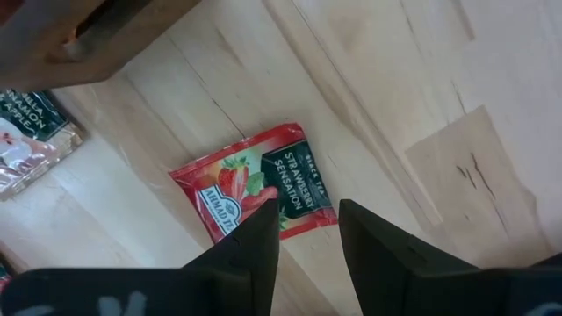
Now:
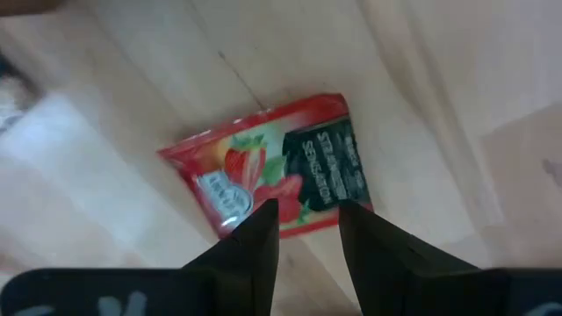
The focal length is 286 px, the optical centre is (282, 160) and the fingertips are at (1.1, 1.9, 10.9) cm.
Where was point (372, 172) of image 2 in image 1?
[329, 182]
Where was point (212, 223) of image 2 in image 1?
[209, 231]
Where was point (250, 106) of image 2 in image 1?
[236, 136]
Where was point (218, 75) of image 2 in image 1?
[212, 115]
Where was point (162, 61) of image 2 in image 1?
[174, 107]
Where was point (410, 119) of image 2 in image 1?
[350, 140]
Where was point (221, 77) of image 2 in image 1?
[214, 116]
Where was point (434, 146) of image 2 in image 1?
[373, 159]
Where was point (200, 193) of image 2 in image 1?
[200, 206]
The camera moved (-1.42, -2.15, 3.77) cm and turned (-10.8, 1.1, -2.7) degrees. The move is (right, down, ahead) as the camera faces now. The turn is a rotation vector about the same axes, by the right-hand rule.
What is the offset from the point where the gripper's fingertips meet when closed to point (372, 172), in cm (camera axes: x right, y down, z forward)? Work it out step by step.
Match in image 1: (329, 182)
Lens distortion: small
Without the rotation = (329, 182) rotated by (10.8, -1.1, 2.7) degrees = (324, 130)
Disparity in x = 324 - 372 = -48 px
Pixels from centre = 324 - 282 = 42 px
Depth = (focal length * move right - pixels from centre * move ahead) / disparity = (286 * (-1.42) - 42 * 3.77) / (-48) = (-406.12 - 158.34) / (-48) = -564.46 / (-48) = 11.8 cm
Right of the camera = (x - centre x) * depth / focal length = (372 - 282) * 11.8 / 286 = 3.7 cm
Down from the camera = (y - centre y) * depth / focal length = (172 - 160) * 11.8 / 286 = 0.5 cm
From the fingertips = (right, down, depth) - fingertips = (3.7, 0.5, 11.8) - (1.1, 1.9, 10.9) = (2.6, -1.4, 0.9) cm
Would the fingertips close on that exact spot? maybe
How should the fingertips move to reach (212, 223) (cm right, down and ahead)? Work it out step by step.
Match in image 1: (209, 231)
Lens distortion: small
Without the rotation = (209, 231) rotated by (10.8, -1.1, 2.7) degrees = (203, 172)
Disparity in y = 172 - 223 = -51 px
Pixels from centre = 172 - 160 = 12 px
Depth = (focal length * move down - pixels from centre * move ahead) / disparity = (286 * (-2.15) - 12 * 3.77) / (-51) = (-614.9 - 45.24) / (-51) = -660.14 / (-51) = 12.9 cm
Right of the camera = (x - centre x) * depth / focal length = (212 - 282) * 12.9 / 286 = -3.2 cm
Down from the camera = (y - centre y) * depth / focal length = (223 - 160) * 12.9 / 286 = 2.8 cm
From the fingertips = (right, down, depth) - fingertips = (-3.2, 2.8, 12.9) - (1.1, 1.9, 10.9) = (-4.3, 0.9, 2.0) cm
Would the fingertips close on that exact spot? maybe
